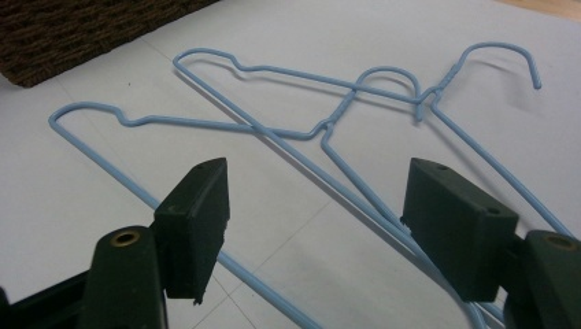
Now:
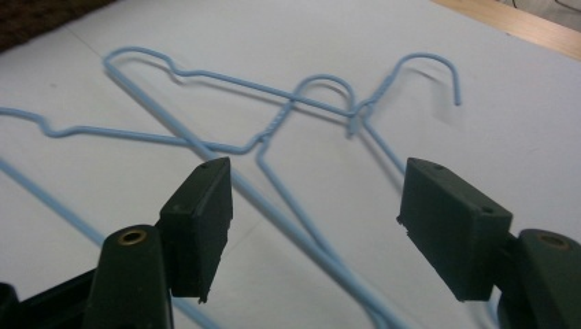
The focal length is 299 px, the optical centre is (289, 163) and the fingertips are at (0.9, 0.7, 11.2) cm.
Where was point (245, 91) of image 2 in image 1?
[307, 84]
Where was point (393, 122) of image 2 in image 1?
[464, 108]
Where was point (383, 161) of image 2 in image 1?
[455, 146]
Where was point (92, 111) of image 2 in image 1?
[163, 104]
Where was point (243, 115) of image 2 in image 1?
[305, 105]
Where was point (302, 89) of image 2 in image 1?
[364, 80]
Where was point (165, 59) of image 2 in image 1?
[229, 57]
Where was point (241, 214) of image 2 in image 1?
[308, 196]
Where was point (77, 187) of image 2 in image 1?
[149, 168]
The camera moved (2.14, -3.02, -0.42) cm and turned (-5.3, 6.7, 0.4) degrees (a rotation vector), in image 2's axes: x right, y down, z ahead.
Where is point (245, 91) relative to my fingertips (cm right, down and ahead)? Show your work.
Match in image 1: (307, 84)
Lens distortion: small
Without the rotation = (307, 84) rotated by (5.3, -6.7, -0.4) degrees = (271, 54)
Disparity in y = 54 - 91 = -37 px
Pixels from centre = 54 - 163 = -109 px
Depth = (focal length · move down - pixels from centre · move ahead) / disparity = (299 · (-3.02) - (-109) · (-0.42)) / (-37) = (-902.98 - 45.78) / (-37) = -948.76 / (-37) = 25.6 cm
Right of the camera = (x - centre x) · depth / focal length = (245 - 289) · 25.6 / 299 = -3.8 cm
Down from the camera = (y - centre y) · depth / focal length = (91 - 163) · 25.6 / 299 = -6.2 cm
From the fingertips = (right, down, depth) - fingertips = (-3.8, -6.2, 25.6) - (0.9, 0.7, 11.2) = (-4.7, -6.9, 14.4) cm
Between the fingers? no
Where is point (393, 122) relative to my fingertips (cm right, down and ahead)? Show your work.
Match in image 1: (464, 108)
Lens distortion: small
Without the rotation = (464, 108) rotated by (5.3, -6.7, -0.4) degrees = (422, 82)
Disparity in y = 82 - 122 = -40 px
Pixels from centre = 82 - 163 = -81 px
Depth = (focal length · move down - pixels from centre · move ahead) / disparity = (299 · (-3.02) - (-81) · (-0.42)) / (-40) = (-902.98 - 34.02) / (-40) = -937 / (-40) = 23.4 cm
Right of the camera = (x - centre x) · depth / focal length = (393 - 289) · 23.4 / 299 = 8.1 cm
Down from the camera = (y - centre y) · depth / focal length = (122 - 163) · 23.4 / 299 = -3.2 cm
From the fingertips = (right, down, depth) - fingertips = (8.1, -3.2, 23.4) - (0.9, 0.7, 11.2) = (7.2, -3.9, 12.2) cm
Between the fingers? no
